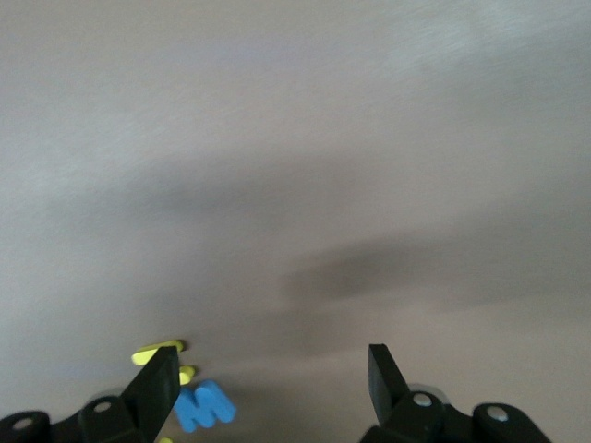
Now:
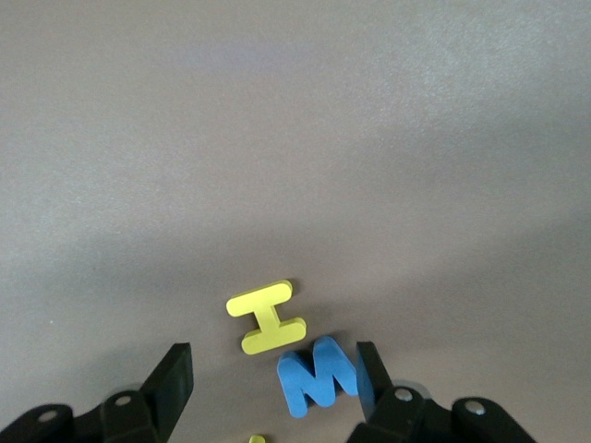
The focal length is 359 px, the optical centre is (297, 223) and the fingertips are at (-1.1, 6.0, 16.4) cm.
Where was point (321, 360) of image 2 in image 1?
[203, 398]
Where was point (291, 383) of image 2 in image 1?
[182, 410]
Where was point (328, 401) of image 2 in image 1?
[208, 424]
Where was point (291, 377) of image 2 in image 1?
[182, 406]
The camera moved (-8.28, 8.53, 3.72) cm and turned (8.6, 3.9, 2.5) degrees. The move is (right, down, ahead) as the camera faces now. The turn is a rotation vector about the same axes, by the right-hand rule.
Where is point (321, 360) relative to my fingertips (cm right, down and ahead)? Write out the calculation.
Same point in image 1: (203, 398)
Lens distortion: small
Without the rotation = (203, 398) rotated by (-8.6, -3.9, -2.5) degrees = (176, 480)
Parallax in x = 176 - 321 = -145 px
Pixels from centre = 176 - 297 = -121 px
Depth = (focal length · move right - pixels from centre · move ahead) / parallax = (359 · (-8.28) - (-121) · 3.72) / (-145) = (-2972.52 - (-450.12)) / (-145) = -2522.4 / (-145) = 17.4 cm
Right of the camera = (x - centre x) · depth / focal length = (321 - 297) · 17.4 / 359 = 1.2 cm
Down from the camera = (y - centre y) · depth / focal length = (360 - 223) · 17.4 / 359 = 6.6 cm
Offset = (right, down, depth) - fingertips = (1.2, 6.6, 17.4) - (-1.1, 6.0, 16.4) = (2.3, 0.6, 1.0) cm
Is that point where the fingertips would close? maybe
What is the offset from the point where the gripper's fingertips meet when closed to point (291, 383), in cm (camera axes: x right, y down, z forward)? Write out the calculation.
Same point in image 1: (182, 410)
Lens distortion: small
Without the rotation = (182, 410) rotated by (-8.6, -3.9, -2.5) degrees = (152, 497)
Parallax in x = 152 - 291 = -139 px
Pixels from centre = 152 - 297 = -145 px
Depth = (focal length · move right - pixels from centre · move ahead) / parallax = (359 · (-8.28) - (-145) · 3.72) / (-139) = (-2972.52 - (-539.4)) / (-139) = -2433.12 / (-139) = 17.5 cm
Right of the camera = (x - centre x) · depth / focal length = (291 - 297) · 17.5 / 359 = -0.3 cm
Down from the camera = (y - centre y) · depth / focal length = (383 - 223) · 17.5 / 359 = 7.8 cm
Offset = (right, down, depth) - fingertips = (-0.3, 7.8, 17.5) - (-1.1, 6.0, 16.4) = (0.8, 1.8, 1.1) cm
Is that point where the fingertips would close? no
